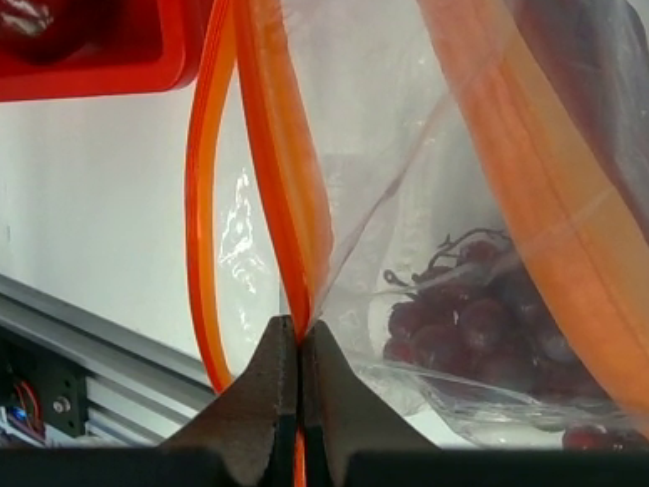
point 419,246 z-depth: 30.5 centimetres
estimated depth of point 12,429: 59.9 centimetres
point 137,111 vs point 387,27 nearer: point 387,27
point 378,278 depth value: 32.0 centimetres
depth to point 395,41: 30.8 centimetres
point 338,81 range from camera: 31.8 centimetres
